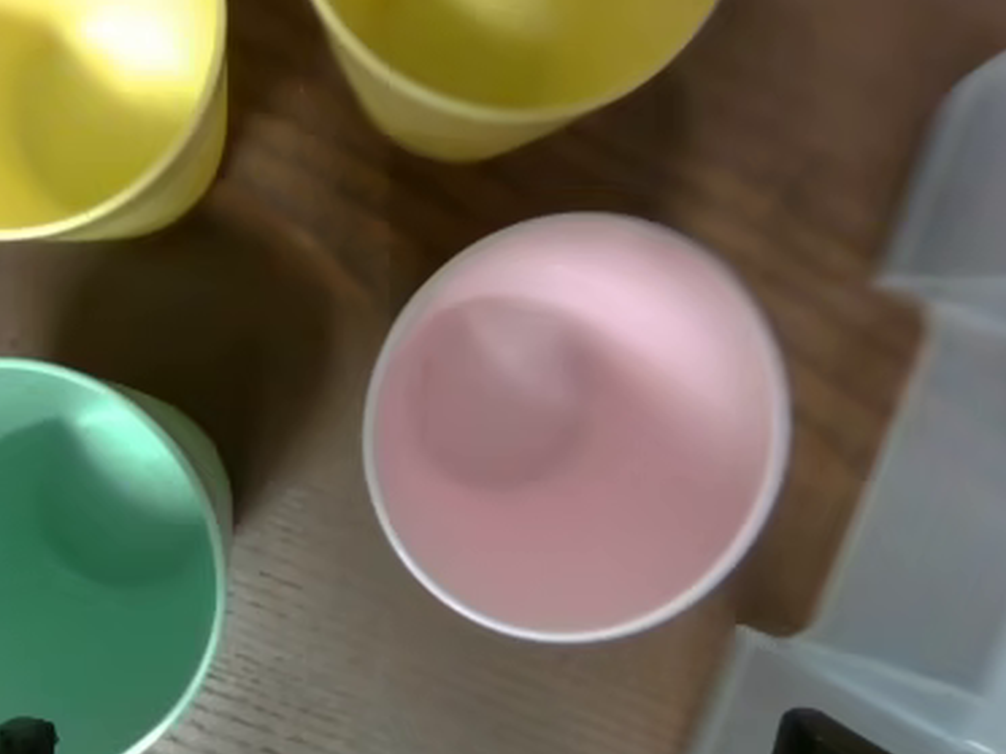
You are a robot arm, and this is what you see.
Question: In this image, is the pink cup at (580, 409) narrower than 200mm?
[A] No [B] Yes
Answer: [B]

